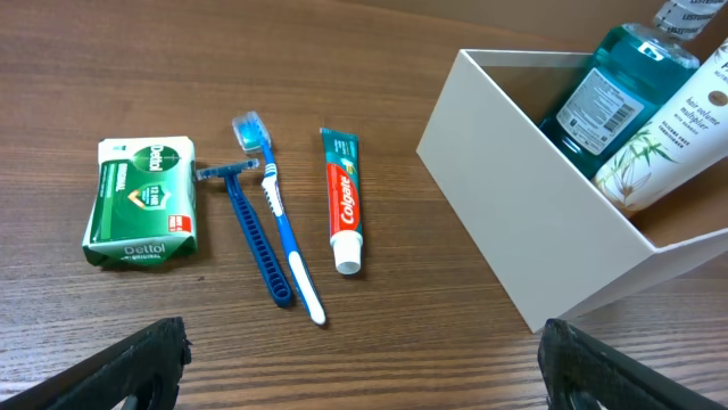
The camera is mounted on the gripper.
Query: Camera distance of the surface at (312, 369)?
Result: 8 inches, roughly.
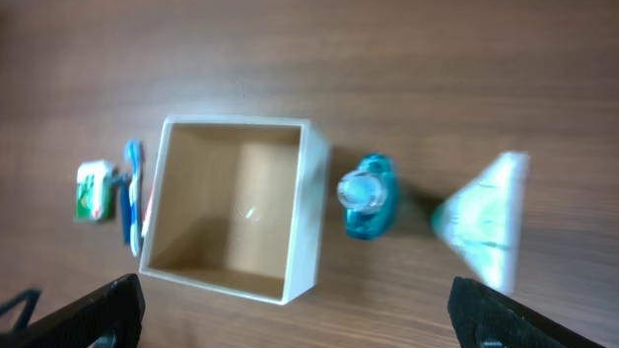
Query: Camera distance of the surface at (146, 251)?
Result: 15 inches, roughly.
